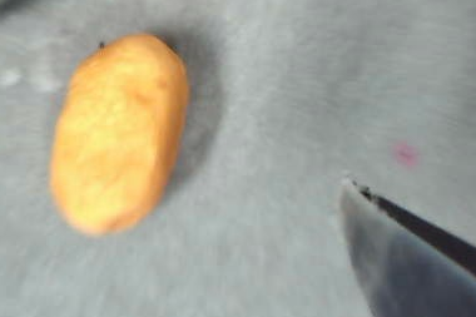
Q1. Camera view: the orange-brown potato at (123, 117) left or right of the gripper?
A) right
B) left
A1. B

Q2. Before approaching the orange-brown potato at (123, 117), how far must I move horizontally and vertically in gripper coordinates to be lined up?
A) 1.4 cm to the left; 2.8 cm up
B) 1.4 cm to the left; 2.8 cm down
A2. B

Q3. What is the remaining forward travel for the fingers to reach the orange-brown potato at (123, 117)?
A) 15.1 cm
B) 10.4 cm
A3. B

